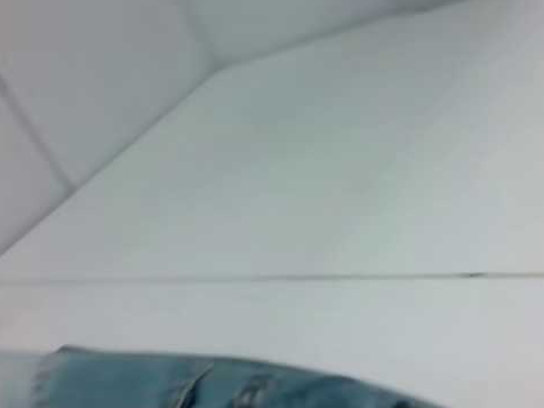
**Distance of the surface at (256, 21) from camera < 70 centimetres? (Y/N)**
N

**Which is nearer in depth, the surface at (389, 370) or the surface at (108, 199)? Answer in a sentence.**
Between the surface at (389, 370) and the surface at (108, 199), the one that comes first in depth is the surface at (389, 370).

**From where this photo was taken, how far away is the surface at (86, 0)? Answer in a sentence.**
The distance between the lens and the surface at (86, 0) is 102.0 centimetres.

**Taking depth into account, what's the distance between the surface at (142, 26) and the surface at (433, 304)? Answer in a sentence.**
The distance from the surface at (142, 26) to the surface at (433, 304) is 79.5 centimetres.

